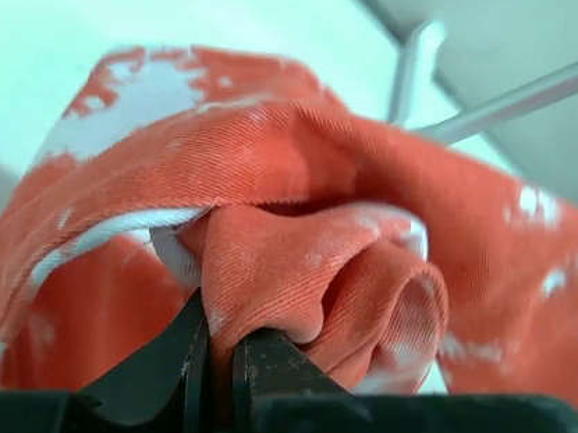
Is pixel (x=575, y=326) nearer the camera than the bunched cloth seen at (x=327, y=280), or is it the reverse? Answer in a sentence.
Of the bunched cloth seen at (x=327, y=280) and pixel (x=575, y=326), the one nearer the lens is the bunched cloth seen at (x=327, y=280).
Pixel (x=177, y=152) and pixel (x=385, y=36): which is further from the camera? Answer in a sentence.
Out of pixel (x=177, y=152) and pixel (x=385, y=36), the one further from the camera is pixel (x=385, y=36).
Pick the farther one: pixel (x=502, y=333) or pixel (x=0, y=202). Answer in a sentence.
Of the pair pixel (x=502, y=333) and pixel (x=0, y=202), the one farther out is pixel (x=0, y=202).
